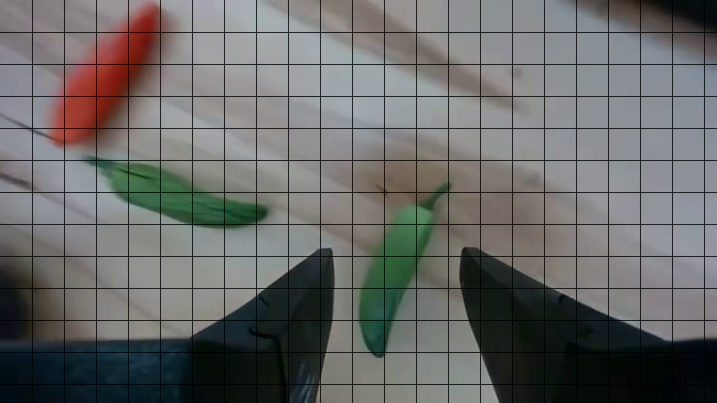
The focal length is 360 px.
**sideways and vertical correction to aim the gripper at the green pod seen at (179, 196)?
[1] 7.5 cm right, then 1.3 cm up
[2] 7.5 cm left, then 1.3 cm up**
[2] 7.5 cm left, then 1.3 cm up

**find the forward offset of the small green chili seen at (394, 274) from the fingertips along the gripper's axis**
1.5 cm.

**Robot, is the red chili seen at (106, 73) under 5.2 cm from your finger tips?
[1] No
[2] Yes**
[1] No

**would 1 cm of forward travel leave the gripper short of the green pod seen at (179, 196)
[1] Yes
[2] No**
[1] Yes

